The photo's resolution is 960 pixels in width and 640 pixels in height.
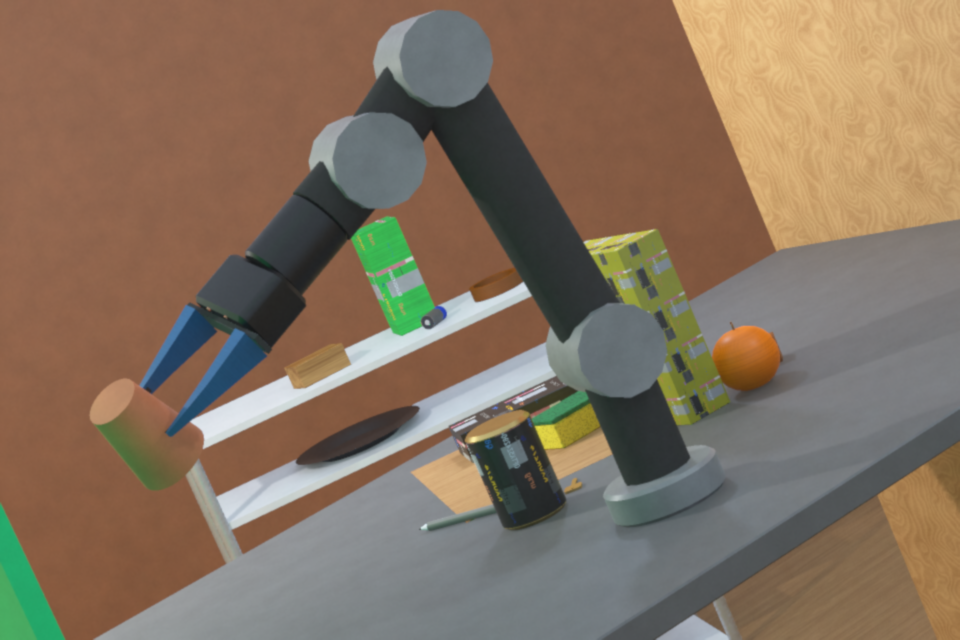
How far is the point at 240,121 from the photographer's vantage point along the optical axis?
230.43 inches

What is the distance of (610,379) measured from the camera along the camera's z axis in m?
2.463

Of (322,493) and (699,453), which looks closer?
(699,453)

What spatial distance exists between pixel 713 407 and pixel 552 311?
1.350 feet

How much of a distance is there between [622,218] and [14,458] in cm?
153.0

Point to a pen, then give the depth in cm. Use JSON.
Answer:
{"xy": [459, 518], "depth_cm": 282.1}

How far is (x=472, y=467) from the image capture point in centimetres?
307.6

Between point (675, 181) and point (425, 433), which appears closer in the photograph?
point (425, 433)

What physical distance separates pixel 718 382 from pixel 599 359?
0.405 m

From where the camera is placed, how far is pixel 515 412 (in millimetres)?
2706

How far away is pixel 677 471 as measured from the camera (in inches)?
98.22

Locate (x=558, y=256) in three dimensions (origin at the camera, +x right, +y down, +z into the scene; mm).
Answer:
(76, -61, 2459)

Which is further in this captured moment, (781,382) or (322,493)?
(322,493)

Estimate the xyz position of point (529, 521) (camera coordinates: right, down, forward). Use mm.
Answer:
(52, 212, 2674)

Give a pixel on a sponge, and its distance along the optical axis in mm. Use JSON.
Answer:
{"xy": [566, 422], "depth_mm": 2967}

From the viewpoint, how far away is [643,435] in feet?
8.174

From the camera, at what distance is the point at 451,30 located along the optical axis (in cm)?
240.5

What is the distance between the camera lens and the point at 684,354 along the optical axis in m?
2.814

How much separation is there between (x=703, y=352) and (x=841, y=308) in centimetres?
31.0
